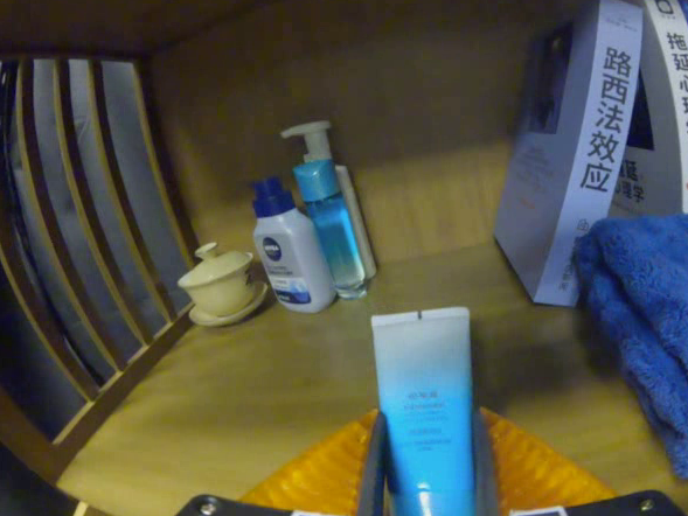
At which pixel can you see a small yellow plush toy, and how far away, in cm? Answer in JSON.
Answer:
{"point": null, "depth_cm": null}
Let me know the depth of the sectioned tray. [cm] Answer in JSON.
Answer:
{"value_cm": null}
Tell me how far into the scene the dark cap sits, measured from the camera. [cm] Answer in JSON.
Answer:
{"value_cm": 32.4}
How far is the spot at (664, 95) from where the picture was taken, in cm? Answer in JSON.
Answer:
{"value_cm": 15.9}
